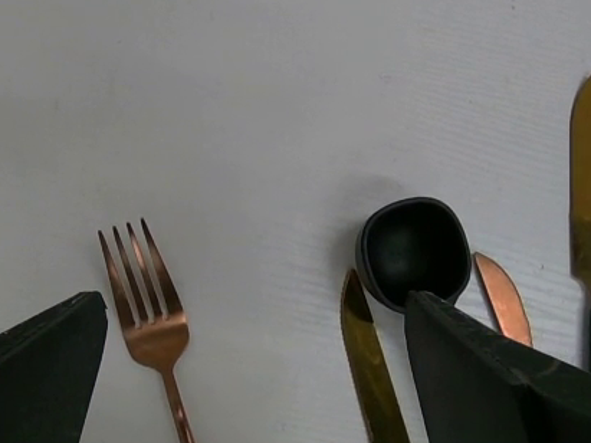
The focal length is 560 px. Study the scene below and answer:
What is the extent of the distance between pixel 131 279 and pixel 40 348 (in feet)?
0.430

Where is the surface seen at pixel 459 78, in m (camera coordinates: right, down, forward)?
(0.081, -0.070, 0.283)

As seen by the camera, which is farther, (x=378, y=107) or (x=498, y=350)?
(x=378, y=107)

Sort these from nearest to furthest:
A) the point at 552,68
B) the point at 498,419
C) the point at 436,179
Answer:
the point at 498,419
the point at 436,179
the point at 552,68

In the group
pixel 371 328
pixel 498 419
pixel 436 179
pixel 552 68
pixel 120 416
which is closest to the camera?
pixel 498 419

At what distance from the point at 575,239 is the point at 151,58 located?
217 millimetres

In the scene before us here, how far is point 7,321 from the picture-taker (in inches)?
8.99

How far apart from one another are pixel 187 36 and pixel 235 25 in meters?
0.024

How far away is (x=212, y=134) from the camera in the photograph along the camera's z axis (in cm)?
26.0

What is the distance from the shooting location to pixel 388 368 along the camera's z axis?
0.800 feet

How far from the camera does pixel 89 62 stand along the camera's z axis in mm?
261

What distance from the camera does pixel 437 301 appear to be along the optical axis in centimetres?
13.2

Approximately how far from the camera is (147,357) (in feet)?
0.755

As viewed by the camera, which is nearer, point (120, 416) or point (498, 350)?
point (498, 350)

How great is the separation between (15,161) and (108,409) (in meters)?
0.116

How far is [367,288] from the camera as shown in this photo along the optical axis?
0.234 metres

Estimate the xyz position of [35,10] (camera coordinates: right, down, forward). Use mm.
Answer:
(-123, -100, 263)

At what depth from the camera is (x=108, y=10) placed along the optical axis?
0.880 feet

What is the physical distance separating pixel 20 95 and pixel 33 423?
0.632 ft

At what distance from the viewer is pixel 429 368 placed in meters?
0.125

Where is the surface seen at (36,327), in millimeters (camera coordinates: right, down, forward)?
(-54, 22, 113)

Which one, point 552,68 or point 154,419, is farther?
point 552,68

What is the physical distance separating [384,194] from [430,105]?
2.05 inches
